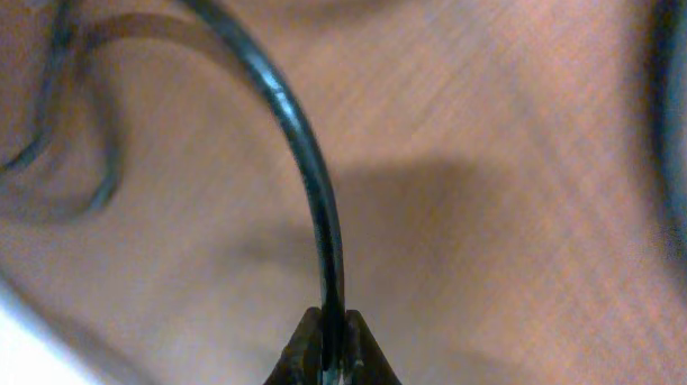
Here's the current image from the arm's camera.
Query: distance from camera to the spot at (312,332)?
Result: about 7.6cm
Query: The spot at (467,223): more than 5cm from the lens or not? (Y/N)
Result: Y
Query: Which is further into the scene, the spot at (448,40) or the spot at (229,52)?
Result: the spot at (229,52)
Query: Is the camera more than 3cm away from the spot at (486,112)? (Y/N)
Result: Y
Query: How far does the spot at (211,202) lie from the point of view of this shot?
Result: about 14.0cm
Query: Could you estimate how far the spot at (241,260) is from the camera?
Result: about 14.9cm
